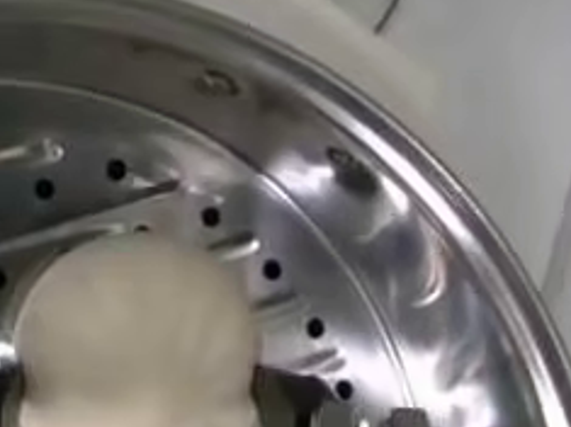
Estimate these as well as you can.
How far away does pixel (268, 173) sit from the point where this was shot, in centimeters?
25.8 centimeters.

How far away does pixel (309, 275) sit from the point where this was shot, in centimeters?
27.0 centimeters.

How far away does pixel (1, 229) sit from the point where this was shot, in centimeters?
23.4 centimeters.

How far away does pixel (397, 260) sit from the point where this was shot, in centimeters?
24.6 centimeters.

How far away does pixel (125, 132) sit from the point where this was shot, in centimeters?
25.0 centimeters.

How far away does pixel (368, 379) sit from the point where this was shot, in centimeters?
27.4 centimeters.

